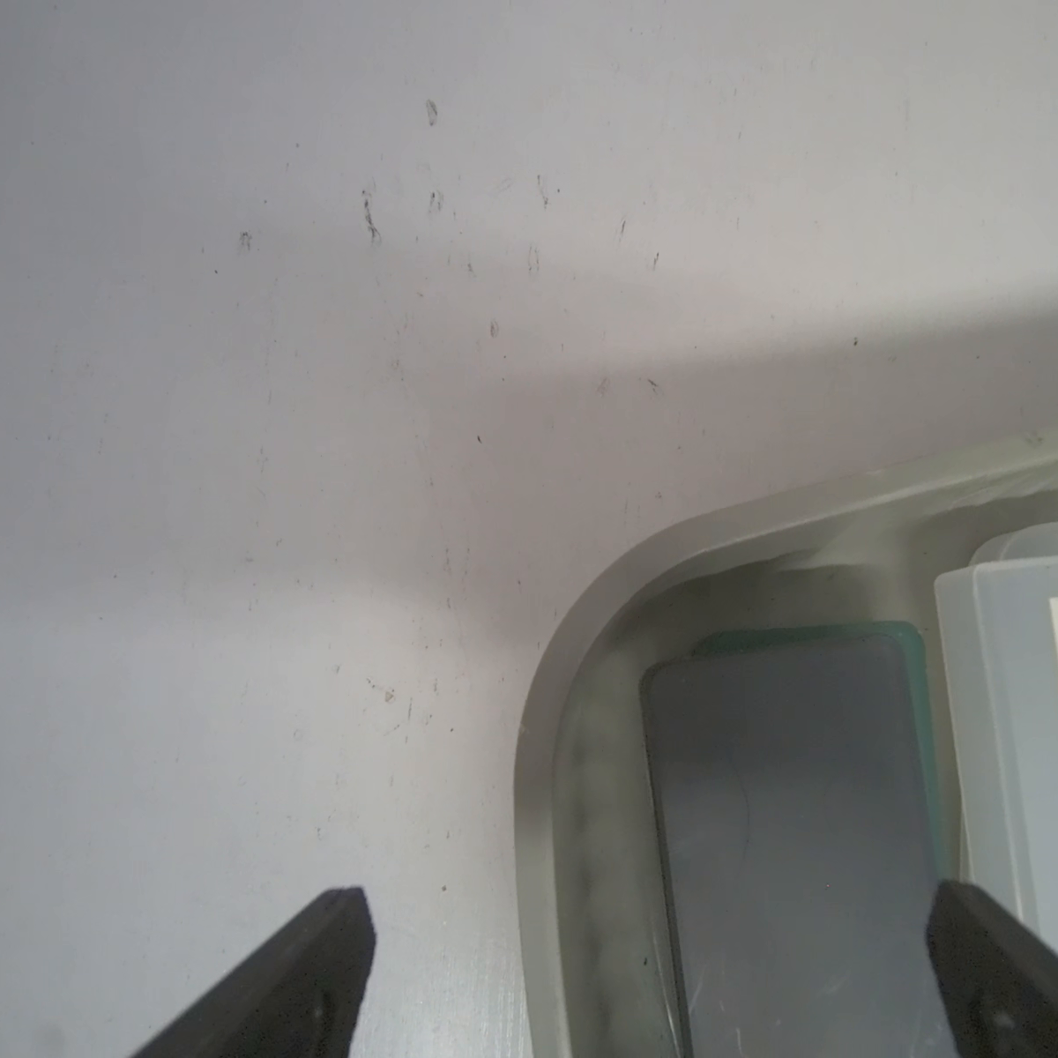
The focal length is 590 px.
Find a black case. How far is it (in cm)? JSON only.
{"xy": [795, 823], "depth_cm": 14.9}
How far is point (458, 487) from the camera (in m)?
0.205
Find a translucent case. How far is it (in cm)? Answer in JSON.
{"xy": [1005, 689], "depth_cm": 17.0}
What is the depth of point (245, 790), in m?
0.189
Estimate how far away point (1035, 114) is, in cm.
24.6
